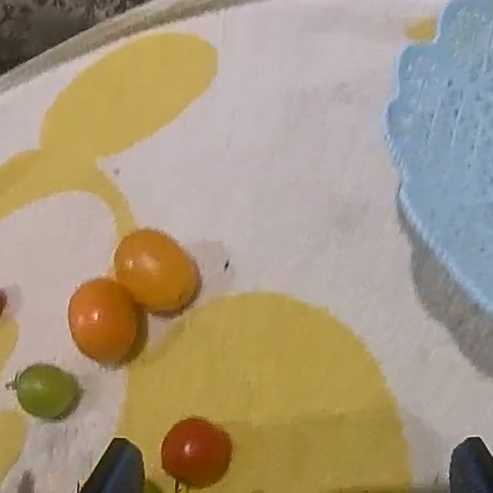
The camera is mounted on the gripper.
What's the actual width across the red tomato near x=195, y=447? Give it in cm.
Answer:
about 2.8 centimeters
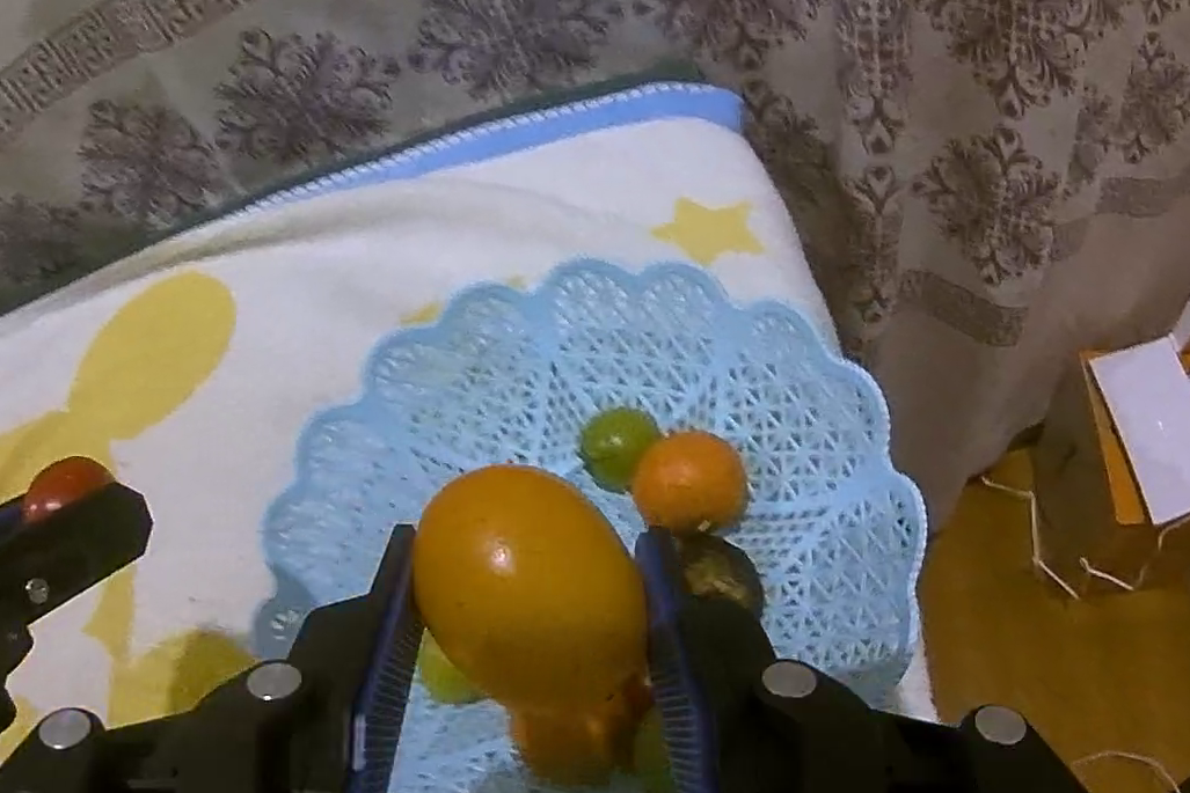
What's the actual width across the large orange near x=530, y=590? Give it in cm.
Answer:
about 3.4 centimeters
